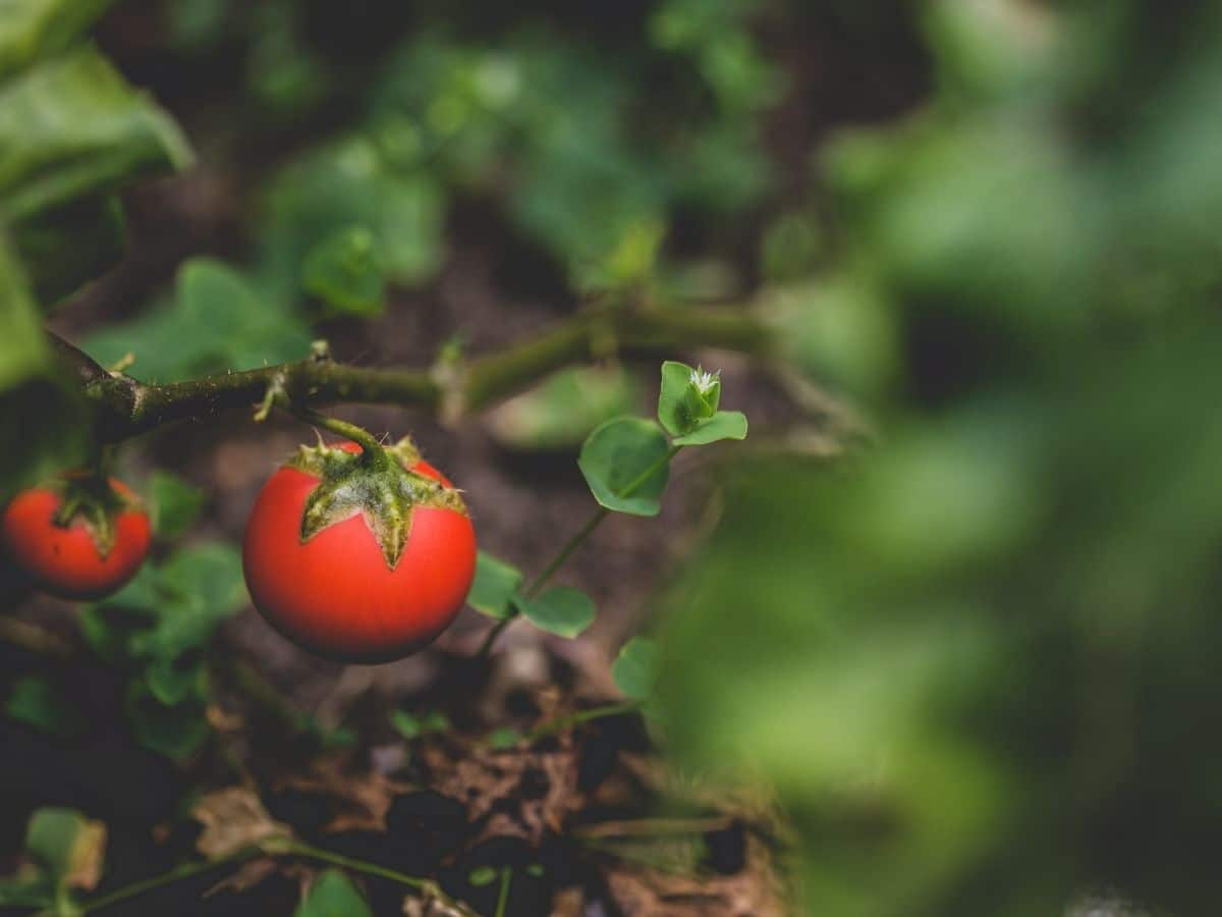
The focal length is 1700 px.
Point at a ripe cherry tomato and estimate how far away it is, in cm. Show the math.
Position in the image: (354, 573)
Edge pixels: (242, 555), (466, 589)
Span in pixels = √((466 − 242)² + (589 − 555)²) = 227 px
Real span ≈ 2.5 cm
Depth = focal length × real span ÷ span in pixels = 1700 × 2.5 ÷ 227 = 18.7 cm
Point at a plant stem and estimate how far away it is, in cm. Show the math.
Position in the image: (570, 549)
Edge pixels: (476, 656), (671, 446)
Span in pixels = √((671 − 476)² + (656 − 446)²) = 287 px
Real span ≈ 3.5 cm
Depth = focal length × real span ÷ span in pixels = 1700 × 3.5 ÷ 287 = 20.7 cm
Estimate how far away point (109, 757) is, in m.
0.231
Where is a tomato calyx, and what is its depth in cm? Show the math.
Position in the image: (371, 491)
Edge pixels: (286, 466), (465, 506)
Span in pixels = √((465 − 286)² + (506 − 466)²) = 183 px
Real span ≈ 2.1 cm
Depth = focal length × real span ÷ span in pixels = 1700 × 2.1 ÷ 183 = 19.5 cm
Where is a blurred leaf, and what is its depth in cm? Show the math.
Position in the image: (206, 329)
Edge pixels: (86, 343), (298, 317)
Span in pixels = √((298 − 86)² + (343 − 317)²) = 214 px
Real span ≈ 3.2 cm
Depth = focal length × real span ÷ span in pixels = 1700 × 3.2 ÷ 214 = 25.4 cm
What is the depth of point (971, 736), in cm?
16.6
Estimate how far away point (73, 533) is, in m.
0.209
